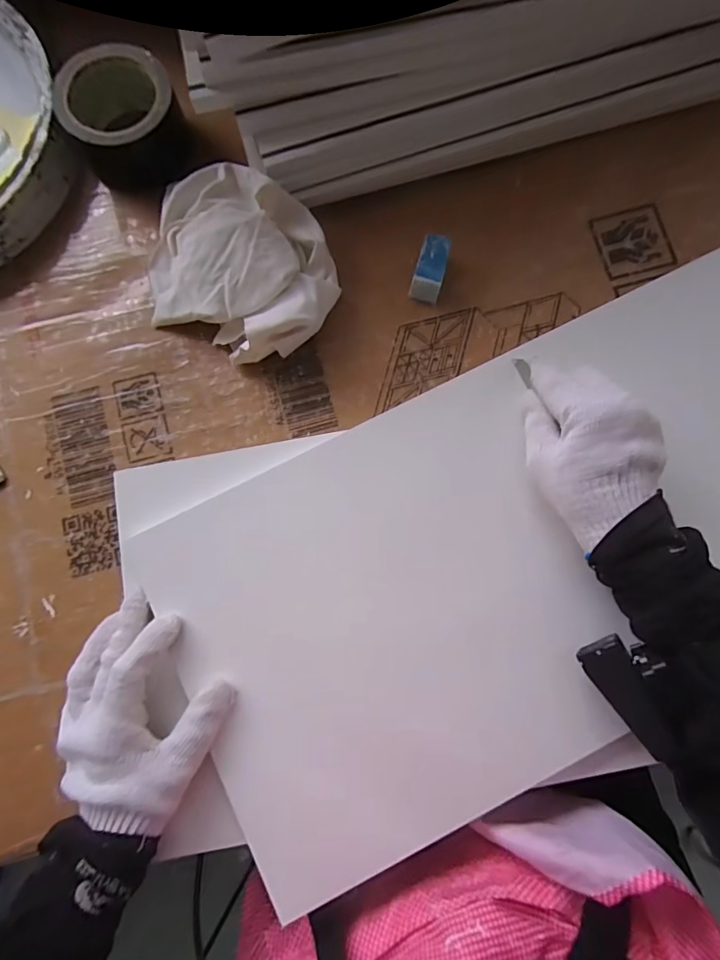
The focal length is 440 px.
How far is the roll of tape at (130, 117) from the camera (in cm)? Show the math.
Opposite edges: (92, 47), (151, 191)
True size: about 14.2 cm
Apparent size = sqrt((151 - 92)^2 + (191 - 47)^2) = 156 px
Distance = focal length * true size / apparent size = 440 * 14.2 / 156 = 40.1 cm
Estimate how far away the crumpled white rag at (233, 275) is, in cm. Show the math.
Opposite edges: (244, 165), (244, 365)
True size: about 17.2 cm
Apparent size = 365 - 165 = 200 px
Distance = focal length * true size / apparent size = 440 * 17.2 / 200 = 37.8 cm
